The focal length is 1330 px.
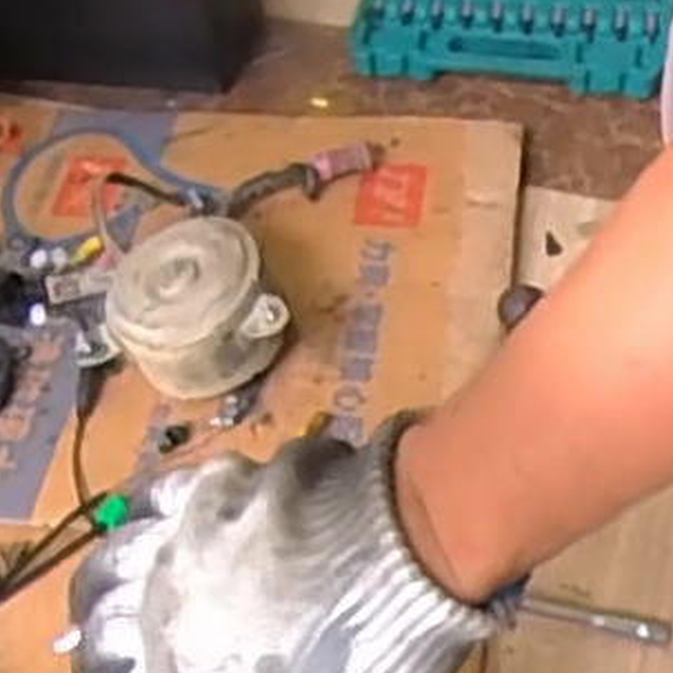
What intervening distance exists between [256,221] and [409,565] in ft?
1.799

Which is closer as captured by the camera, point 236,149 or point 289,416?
point 289,416

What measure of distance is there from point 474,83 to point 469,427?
673mm

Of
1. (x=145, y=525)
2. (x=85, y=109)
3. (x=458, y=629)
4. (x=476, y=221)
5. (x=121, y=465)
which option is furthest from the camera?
(x=85, y=109)

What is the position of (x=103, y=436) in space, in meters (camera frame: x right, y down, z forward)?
(-0.140, 0.059, 0.812)

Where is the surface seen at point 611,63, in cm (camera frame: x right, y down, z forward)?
(21.1, -21.0, 100.3)

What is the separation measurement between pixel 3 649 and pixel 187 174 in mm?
378

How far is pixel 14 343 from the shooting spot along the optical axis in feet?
2.822

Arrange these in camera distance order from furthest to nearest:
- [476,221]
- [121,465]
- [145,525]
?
1. [476,221]
2. [121,465]
3. [145,525]

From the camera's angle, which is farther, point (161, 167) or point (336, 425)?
point (161, 167)

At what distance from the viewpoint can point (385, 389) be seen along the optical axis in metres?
0.822

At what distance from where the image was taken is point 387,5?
3.521 ft

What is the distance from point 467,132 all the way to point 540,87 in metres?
0.091

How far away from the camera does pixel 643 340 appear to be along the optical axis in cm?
36.2

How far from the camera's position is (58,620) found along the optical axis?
737mm

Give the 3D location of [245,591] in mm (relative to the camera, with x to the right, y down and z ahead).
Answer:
(-27, 75, 404)

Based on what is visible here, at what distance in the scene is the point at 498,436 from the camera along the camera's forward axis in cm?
38.8

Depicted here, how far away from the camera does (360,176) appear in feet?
3.087

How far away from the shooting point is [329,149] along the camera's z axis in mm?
952

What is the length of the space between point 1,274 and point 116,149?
0.492 ft

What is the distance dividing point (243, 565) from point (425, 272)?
50.2 cm

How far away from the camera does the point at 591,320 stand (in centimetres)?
37.0

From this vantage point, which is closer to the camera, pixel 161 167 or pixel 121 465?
pixel 121 465
